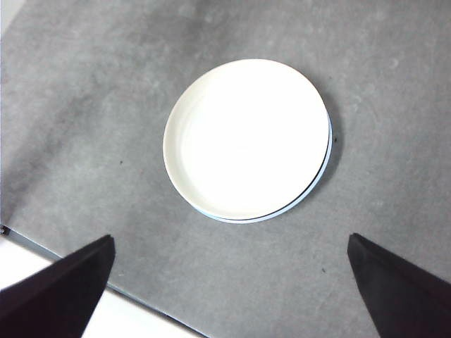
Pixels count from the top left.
**Question:** Is the white plate located at x=246, y=142 left or right of the robot hand?
a: left b: right
**Answer:** b

**Question:** how far is the white plate located at x=246, y=142 in front of gripper along the direction its pointing
a: 19 inches b: 51 inches c: 31 inches d: 11 inches
**Answer:** d

